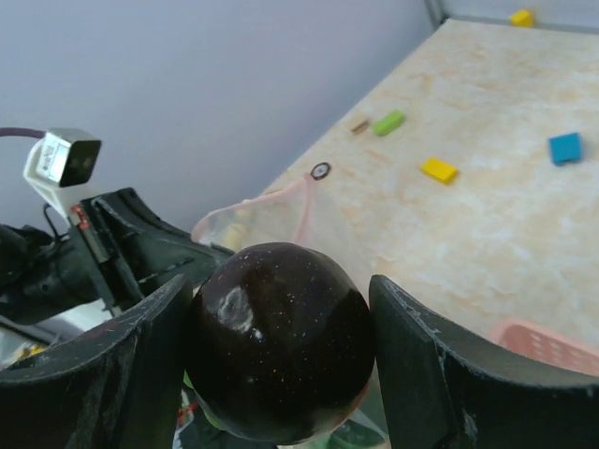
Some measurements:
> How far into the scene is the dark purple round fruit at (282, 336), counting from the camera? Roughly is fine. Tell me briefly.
4 inches from the camera.
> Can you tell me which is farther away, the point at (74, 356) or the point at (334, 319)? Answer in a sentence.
The point at (334, 319) is the farther one.
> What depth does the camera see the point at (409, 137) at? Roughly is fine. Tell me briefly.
26 inches.
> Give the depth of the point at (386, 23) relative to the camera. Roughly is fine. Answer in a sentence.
The point at (386, 23) sits about 32 inches away.
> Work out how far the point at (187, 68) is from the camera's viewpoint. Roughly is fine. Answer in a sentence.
That's 27 inches.
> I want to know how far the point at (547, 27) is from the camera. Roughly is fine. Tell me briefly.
Maybe 26 inches.
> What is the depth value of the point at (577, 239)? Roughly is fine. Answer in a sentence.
It's 17 inches away.
